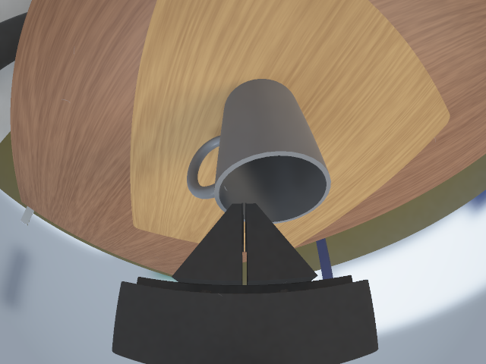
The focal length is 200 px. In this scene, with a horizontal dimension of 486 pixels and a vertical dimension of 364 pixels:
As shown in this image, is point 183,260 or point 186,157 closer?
point 186,157

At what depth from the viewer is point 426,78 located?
0.449ft

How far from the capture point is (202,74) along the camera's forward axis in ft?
0.52

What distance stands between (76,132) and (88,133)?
0.02 m

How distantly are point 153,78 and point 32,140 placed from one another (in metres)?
0.27

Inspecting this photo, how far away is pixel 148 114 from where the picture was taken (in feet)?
0.61

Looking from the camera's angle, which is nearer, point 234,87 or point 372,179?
point 234,87

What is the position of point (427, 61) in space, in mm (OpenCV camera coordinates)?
(206, -135, 122)

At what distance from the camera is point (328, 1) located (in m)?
0.10

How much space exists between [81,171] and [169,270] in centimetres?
54.6

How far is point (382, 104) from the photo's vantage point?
0.573 ft

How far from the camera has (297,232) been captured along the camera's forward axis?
0.40 meters

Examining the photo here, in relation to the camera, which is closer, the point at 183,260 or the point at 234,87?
the point at 234,87

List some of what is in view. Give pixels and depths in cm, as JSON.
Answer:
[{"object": "mug", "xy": [259, 135], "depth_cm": 10.8}]

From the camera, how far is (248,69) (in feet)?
0.52

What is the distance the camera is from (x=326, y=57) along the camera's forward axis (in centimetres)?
14.4

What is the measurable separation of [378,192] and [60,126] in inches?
20.60

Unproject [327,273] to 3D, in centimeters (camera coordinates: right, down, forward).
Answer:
(70.4, 76.1, 142.6)
